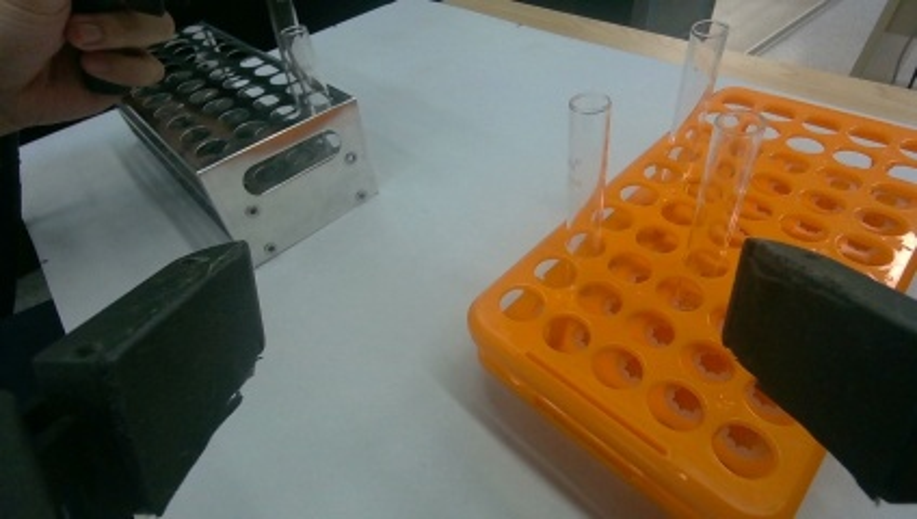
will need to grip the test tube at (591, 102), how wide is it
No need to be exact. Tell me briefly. Probably around 14mm.
